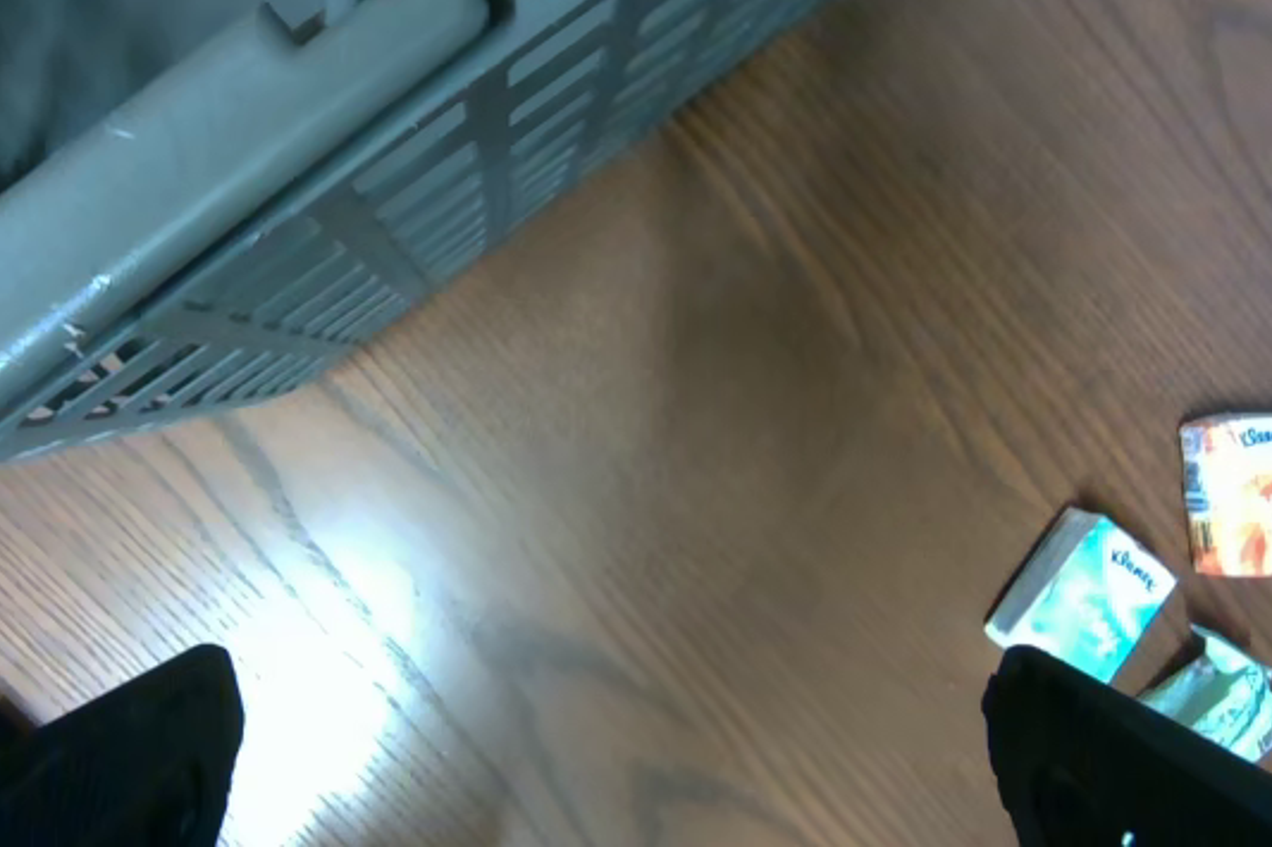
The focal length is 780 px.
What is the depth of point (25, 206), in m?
0.105
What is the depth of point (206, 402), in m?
0.246
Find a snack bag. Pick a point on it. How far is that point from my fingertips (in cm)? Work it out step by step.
Where the fingertips would meet: pixel (599, 694), depth: about 9.5 cm
Snack bag: pixel (1251, 452), depth: about 35.4 cm
Forward = object depth - fingertip depth = 35.4 - 9.5 = 25.9 cm
Right of the fingertips: about 29.9 cm
Down from the fingertips: about -1.9 cm
Total distance = sqrt(forward^2 + right^2 + down^2) = sqrt(25.9^2 + 29.9^2 + (-1.9)^2) = 39.6 cm
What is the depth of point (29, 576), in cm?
33.1
